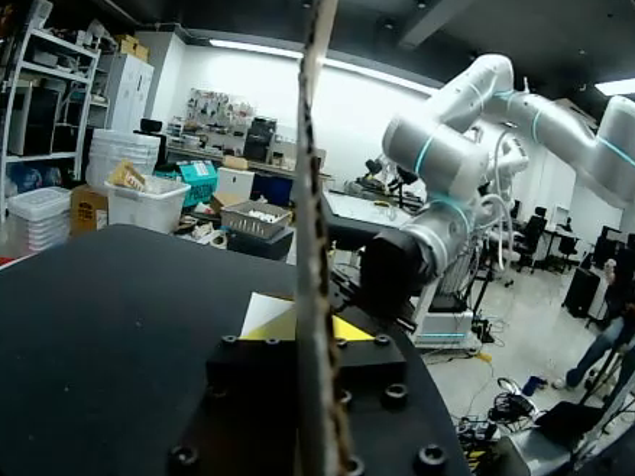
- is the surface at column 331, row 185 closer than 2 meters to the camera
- no
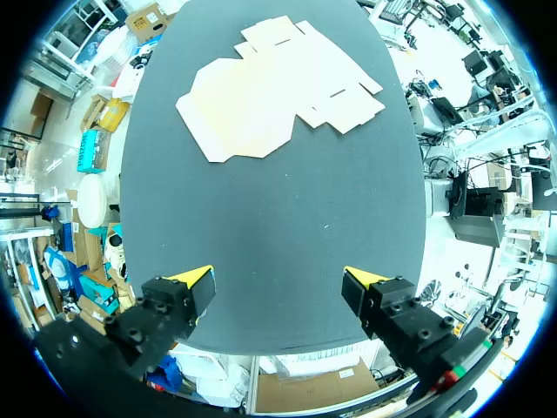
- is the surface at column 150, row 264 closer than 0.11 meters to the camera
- no
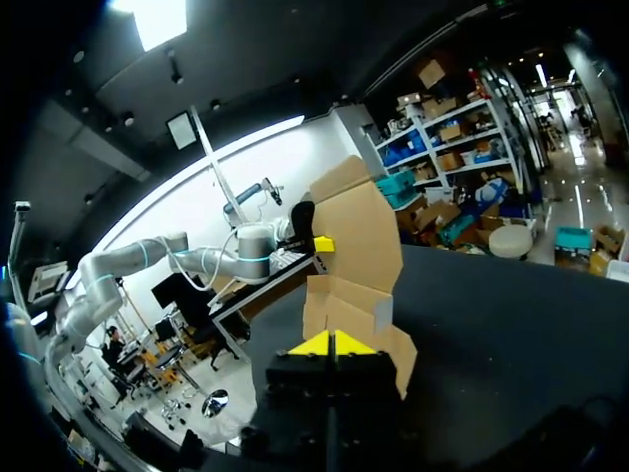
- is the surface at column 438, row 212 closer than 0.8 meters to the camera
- no
